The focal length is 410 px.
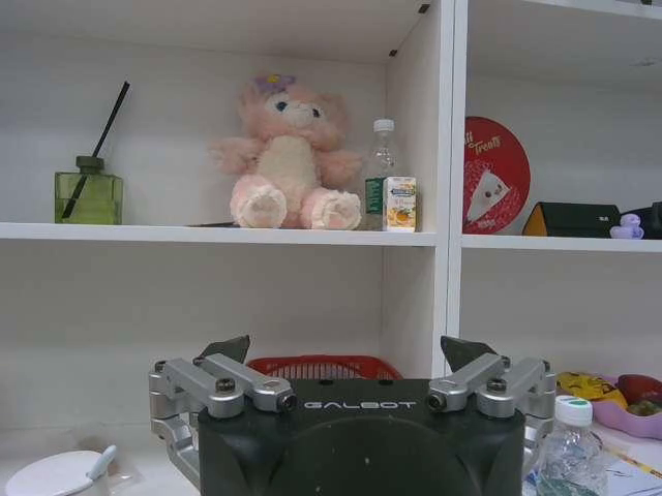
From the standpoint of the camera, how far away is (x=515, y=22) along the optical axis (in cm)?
60.2

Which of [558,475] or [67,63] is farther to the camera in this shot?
[67,63]

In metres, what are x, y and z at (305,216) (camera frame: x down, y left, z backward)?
(-0.050, 0.030, -0.591)

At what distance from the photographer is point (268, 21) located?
24.33 inches

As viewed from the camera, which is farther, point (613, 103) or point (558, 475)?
point (613, 103)

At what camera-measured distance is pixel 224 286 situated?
0.727 m

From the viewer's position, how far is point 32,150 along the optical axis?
671 mm

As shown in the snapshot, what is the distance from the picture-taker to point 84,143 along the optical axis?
0.684 m

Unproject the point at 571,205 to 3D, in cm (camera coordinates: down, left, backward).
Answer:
(-8.5, -45.0, -73.7)

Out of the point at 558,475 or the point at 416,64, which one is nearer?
the point at 558,475

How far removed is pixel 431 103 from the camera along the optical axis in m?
0.561

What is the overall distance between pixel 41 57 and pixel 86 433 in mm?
626

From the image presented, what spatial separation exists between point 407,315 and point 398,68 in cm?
42.5

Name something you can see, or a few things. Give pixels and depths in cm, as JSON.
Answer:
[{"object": "bottle", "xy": [568, 455], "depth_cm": 38.3}]

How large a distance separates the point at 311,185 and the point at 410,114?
7.65 inches

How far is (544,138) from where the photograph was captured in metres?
0.822

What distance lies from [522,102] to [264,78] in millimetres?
519

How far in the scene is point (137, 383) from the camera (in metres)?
0.707
